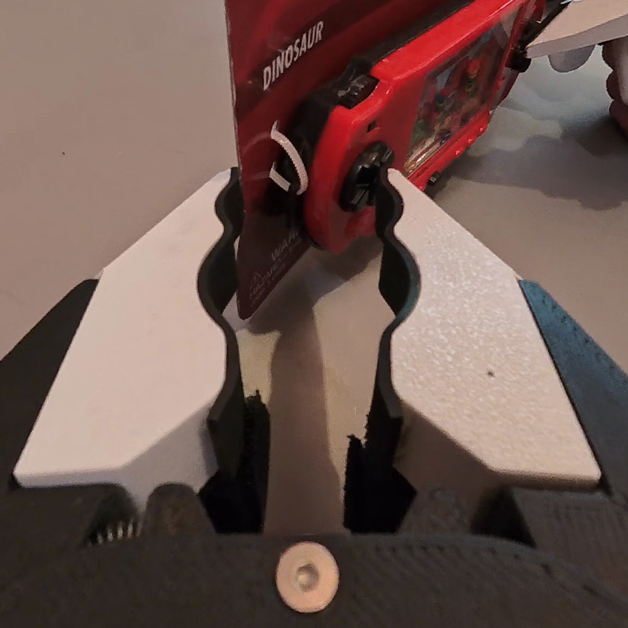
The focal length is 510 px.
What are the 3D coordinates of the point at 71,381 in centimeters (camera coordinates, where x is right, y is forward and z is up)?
(-3.5, 7.6, -0.9)

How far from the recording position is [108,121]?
0.675 ft

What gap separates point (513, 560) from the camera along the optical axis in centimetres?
5.6

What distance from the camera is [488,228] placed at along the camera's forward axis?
235 millimetres

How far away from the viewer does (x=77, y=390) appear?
7.5 centimetres

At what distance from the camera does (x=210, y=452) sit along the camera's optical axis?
76mm

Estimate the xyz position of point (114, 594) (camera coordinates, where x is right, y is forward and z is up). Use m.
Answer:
(-0.019, 0.053, -0.025)

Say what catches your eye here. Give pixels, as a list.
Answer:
- carded red handheld water toy [413,105]

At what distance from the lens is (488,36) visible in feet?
0.532

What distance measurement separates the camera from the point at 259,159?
123 mm

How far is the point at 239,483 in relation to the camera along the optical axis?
6.60 inches
